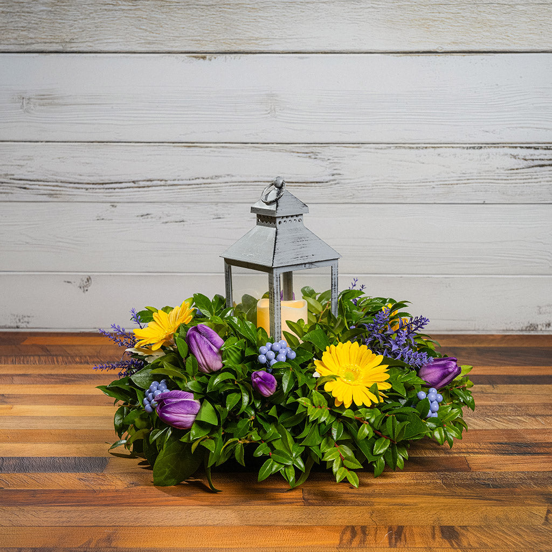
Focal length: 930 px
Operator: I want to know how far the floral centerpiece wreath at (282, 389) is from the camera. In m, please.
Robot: ~1.149 meters
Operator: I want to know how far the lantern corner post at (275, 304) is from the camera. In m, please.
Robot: ~1.186 meters
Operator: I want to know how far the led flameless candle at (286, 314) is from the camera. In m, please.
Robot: ~1.240 meters
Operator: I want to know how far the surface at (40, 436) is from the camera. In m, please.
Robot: ~1.315 meters
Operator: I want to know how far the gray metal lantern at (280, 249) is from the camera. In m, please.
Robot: ~1.188 meters
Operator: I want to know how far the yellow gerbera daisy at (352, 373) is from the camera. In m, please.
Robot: ~1.173 meters
